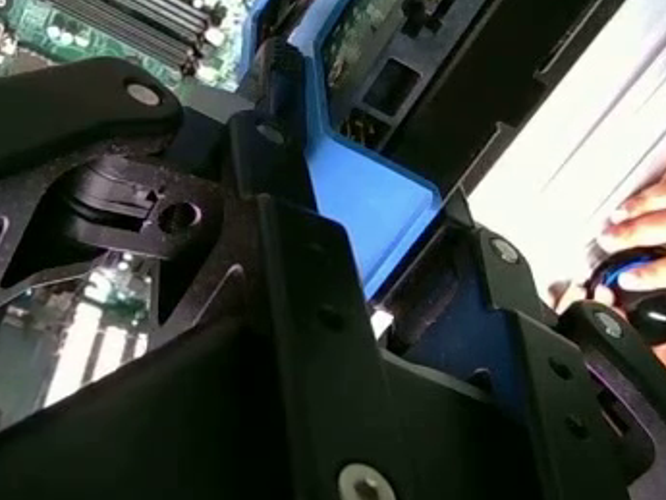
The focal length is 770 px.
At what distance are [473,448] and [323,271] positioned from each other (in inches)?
1.02

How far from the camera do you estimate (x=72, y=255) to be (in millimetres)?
107

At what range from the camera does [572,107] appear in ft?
1.48

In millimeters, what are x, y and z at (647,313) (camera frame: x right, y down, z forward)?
(193, 38, 484)

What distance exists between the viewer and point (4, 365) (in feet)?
1.39

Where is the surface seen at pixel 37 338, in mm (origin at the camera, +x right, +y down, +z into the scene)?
(-175, 52, 452)

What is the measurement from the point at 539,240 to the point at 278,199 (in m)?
0.43

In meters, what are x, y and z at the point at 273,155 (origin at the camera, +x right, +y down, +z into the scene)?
(-0.009, -0.014, 0.112)

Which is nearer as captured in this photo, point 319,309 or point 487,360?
point 319,309

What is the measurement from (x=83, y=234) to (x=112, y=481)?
49 mm

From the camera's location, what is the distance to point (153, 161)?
10.7 centimetres

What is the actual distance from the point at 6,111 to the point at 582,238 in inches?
18.30

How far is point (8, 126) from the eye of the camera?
8.7 cm

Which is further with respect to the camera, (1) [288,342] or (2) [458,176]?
(2) [458,176]

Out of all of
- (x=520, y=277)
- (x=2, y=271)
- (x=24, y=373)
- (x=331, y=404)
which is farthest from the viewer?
(x=24, y=373)

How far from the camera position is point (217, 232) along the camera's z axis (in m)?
0.11

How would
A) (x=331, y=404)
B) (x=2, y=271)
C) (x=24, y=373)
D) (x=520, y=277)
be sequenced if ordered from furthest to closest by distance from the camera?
(x=24, y=373) → (x=520, y=277) → (x=2, y=271) → (x=331, y=404)

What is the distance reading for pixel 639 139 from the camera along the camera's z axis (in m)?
0.47

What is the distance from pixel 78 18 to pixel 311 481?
370mm

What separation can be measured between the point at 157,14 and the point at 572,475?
35.2 cm

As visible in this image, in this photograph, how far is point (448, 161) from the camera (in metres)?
0.14

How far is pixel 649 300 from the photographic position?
1.569ft

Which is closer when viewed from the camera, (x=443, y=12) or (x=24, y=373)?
(x=443, y=12)
